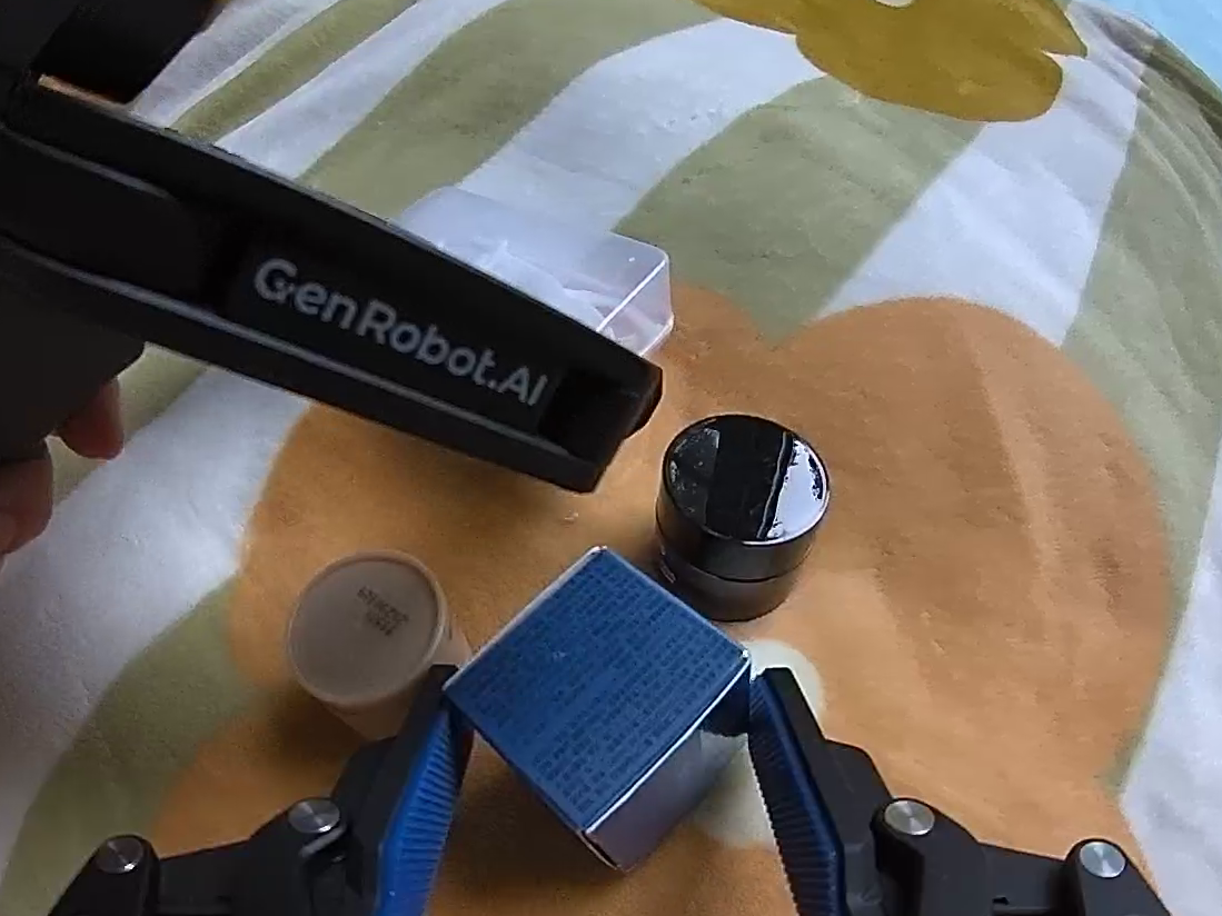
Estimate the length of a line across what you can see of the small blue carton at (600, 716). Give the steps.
Real span ≈ 3.5 cm
Edges: (532, 785), (700, 617)
Span in pixels = √((700 − 532)² + (785 − 617)²) = 238 px
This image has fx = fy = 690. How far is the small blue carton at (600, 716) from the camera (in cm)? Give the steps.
Distance from the camera = focal length × real span / span in pixels = 690 × 3.5 / 238 = 10.1 cm
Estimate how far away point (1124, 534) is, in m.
0.145
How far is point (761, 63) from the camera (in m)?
0.241
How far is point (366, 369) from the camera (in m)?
0.074
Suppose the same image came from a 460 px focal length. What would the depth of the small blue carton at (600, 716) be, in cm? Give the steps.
Distance from the camera = focal length × real span / span in pixels = 460 × 3.5 / 238 = 6.8 cm
